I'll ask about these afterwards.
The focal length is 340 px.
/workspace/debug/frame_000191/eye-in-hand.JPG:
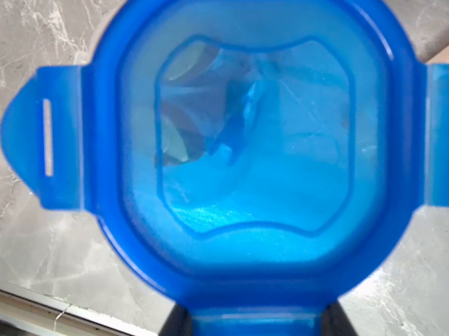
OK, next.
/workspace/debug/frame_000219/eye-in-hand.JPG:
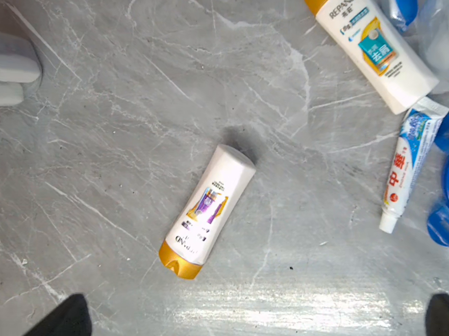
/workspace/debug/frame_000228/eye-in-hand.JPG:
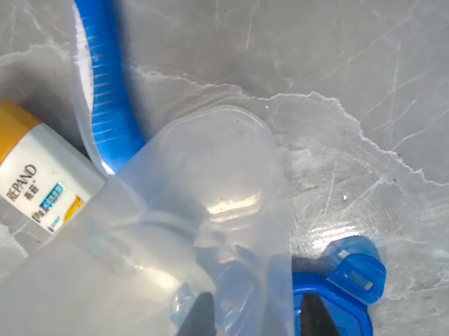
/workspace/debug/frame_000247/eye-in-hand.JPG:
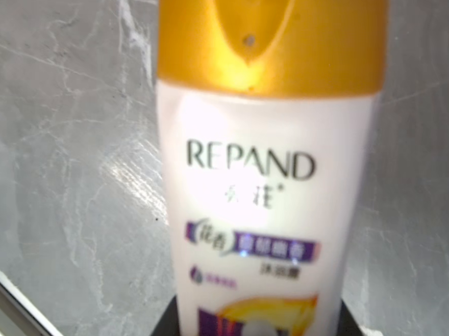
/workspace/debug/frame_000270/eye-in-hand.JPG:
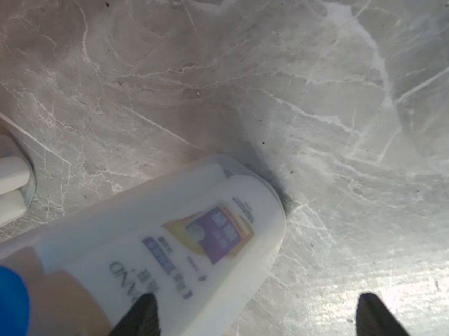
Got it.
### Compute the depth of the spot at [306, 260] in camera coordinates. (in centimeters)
19.5 centimetres.

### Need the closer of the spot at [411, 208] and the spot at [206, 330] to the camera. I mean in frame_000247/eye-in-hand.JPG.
The spot at [206, 330].

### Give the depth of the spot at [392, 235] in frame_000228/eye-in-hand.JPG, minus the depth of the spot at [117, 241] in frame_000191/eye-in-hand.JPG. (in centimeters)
11.1 centimetres.

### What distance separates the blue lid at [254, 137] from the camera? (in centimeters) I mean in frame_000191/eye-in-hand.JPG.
8.1 centimetres.

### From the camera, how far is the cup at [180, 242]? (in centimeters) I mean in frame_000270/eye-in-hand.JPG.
13.7 centimetres.

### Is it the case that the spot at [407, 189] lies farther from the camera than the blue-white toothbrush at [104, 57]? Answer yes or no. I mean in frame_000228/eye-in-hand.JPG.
Yes.

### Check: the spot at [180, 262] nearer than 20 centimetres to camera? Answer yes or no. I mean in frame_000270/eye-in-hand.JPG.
Yes.

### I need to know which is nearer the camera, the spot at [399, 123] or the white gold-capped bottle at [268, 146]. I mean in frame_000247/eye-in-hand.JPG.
The white gold-capped bottle at [268, 146].

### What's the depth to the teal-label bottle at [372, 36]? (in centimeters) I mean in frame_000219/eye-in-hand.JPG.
24.7 centimetres.

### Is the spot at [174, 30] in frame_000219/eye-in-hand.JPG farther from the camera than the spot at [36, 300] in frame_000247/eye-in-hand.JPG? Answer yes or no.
Yes.

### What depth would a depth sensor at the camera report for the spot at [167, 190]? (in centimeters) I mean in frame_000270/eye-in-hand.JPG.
16.0 centimetres.

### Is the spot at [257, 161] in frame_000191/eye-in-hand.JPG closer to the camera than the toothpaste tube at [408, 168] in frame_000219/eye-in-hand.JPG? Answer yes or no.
Yes.

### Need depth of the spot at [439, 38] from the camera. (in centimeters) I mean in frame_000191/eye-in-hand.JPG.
22.5 centimetres.

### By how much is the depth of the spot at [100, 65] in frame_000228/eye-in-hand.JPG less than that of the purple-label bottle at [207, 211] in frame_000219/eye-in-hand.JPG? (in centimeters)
14.8 centimetres.

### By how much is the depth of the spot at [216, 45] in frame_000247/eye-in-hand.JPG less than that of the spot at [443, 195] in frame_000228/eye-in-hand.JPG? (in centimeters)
13.1 centimetres.

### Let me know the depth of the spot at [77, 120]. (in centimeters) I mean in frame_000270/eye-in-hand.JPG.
27.0 centimetres.

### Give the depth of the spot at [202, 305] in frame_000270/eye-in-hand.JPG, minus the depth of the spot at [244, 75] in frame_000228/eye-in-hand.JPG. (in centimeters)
-4.1 centimetres.

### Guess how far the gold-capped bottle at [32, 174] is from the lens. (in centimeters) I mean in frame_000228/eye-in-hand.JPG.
17.6 centimetres.

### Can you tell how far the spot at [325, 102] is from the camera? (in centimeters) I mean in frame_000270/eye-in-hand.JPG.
16.4 centimetres.

